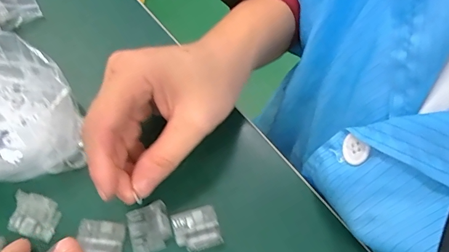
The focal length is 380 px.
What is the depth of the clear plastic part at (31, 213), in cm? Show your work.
Endpoints: (14, 209), (58, 223)
Physical span ≈ 3.0 cm
Apparent span = √((58 − 14)² + (223 − 209)²) = 46 px
Depth = focal length × physical span ÷ apparent span = 380 × 3.0 ÷ 46 = 24.8 cm
